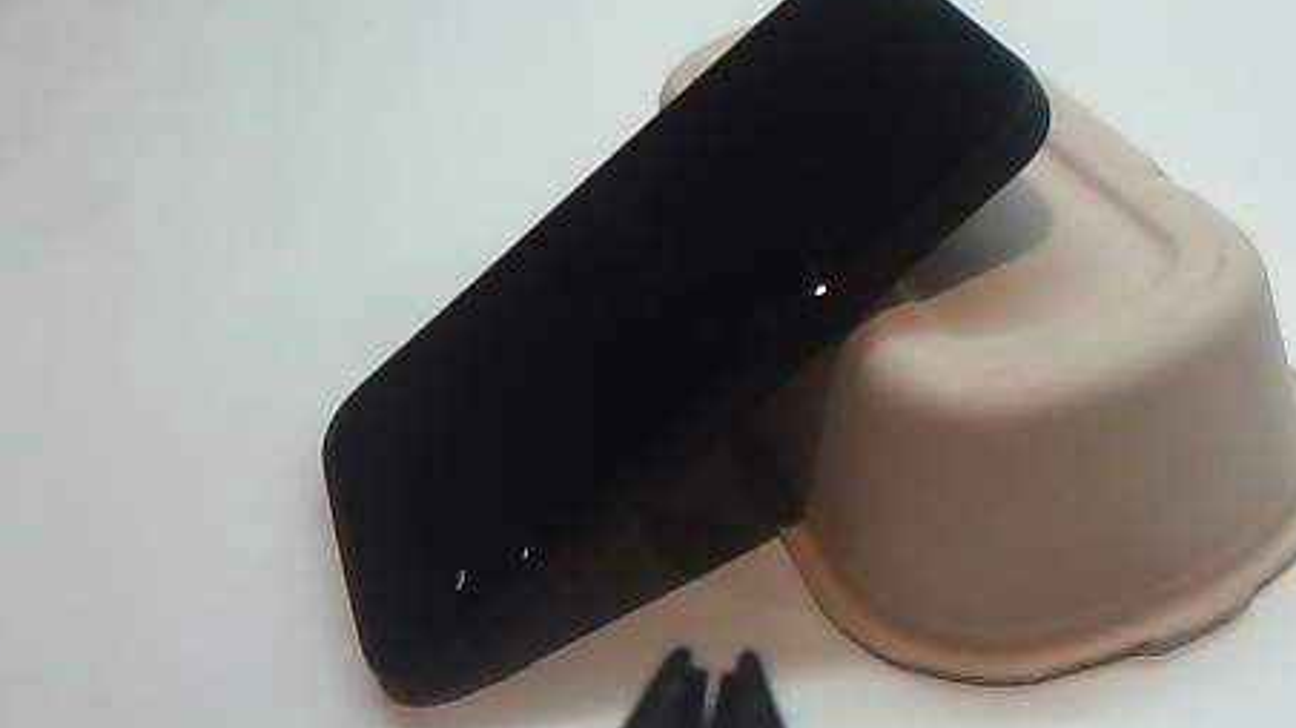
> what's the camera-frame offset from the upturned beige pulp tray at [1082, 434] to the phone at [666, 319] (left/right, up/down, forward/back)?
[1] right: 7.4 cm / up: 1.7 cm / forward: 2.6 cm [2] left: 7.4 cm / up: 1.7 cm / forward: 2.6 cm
2
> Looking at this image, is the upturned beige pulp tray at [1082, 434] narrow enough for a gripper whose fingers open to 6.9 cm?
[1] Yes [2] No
2
